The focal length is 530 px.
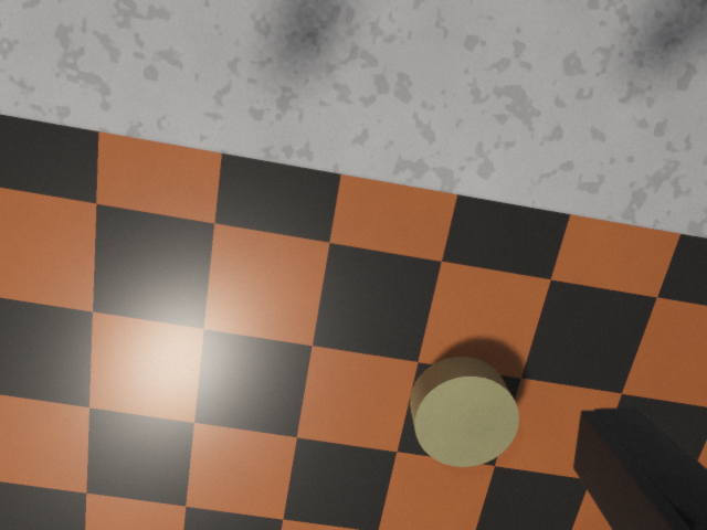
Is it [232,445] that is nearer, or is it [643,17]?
[643,17]

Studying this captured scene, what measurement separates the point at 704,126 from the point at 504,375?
0.392 feet

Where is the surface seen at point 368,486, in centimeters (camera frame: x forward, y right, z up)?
(23.6, 0.7, -9.9)

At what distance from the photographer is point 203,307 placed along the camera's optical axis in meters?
0.210

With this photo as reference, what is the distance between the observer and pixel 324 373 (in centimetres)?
21.9

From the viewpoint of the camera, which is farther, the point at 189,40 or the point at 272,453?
the point at 272,453

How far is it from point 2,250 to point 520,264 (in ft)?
0.654

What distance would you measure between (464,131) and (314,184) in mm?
58

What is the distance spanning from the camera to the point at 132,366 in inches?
8.56

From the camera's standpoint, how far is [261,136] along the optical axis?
0.191m

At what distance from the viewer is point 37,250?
0.665 feet

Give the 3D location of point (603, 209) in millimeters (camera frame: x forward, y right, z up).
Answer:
(200, 95, 21)

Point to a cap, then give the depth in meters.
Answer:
(463, 412), 0.206 meters

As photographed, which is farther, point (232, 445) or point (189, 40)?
point (232, 445)

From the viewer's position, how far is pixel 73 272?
20.5 centimetres

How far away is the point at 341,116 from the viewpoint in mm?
190

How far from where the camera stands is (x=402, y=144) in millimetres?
193

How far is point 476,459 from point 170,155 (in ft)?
0.548
